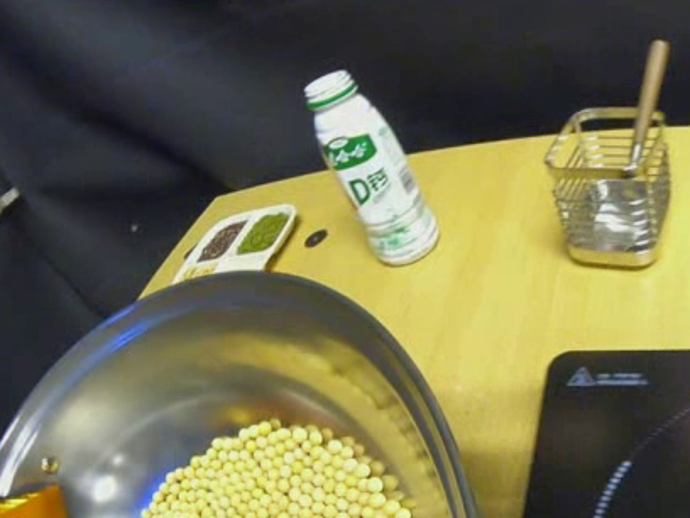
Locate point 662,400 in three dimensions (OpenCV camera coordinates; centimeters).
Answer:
(15.9, 8.0, 23.3)

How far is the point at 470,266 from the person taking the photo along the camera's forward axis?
1.544ft

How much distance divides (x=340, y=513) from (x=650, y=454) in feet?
0.496

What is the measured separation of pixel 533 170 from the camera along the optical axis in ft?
1.819

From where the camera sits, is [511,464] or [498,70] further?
[498,70]

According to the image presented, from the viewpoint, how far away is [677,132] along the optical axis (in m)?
0.505

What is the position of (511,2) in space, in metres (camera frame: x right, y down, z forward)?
(0.169, -0.373, 0.599)

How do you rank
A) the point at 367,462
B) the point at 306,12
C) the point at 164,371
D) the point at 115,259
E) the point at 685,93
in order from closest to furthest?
1. the point at 367,462
2. the point at 164,371
3. the point at 685,93
4. the point at 306,12
5. the point at 115,259

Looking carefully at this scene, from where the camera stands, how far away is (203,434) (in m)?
0.255

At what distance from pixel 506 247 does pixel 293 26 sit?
19.76 inches

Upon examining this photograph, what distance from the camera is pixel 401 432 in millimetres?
182

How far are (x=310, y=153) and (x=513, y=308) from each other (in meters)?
0.530

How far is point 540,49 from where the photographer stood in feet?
2.055

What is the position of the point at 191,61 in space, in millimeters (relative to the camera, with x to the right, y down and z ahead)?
(-255, -333, 754)

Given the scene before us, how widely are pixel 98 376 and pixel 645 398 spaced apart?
11.26 inches

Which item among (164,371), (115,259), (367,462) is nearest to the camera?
(367,462)

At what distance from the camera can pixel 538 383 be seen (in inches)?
13.30

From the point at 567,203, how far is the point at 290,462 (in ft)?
0.927

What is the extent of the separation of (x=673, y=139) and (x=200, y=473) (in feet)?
1.827

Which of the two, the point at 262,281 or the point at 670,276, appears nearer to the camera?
the point at 262,281

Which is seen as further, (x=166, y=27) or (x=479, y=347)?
(x=166, y=27)

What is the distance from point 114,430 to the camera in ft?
0.846

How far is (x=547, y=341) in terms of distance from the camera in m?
0.362
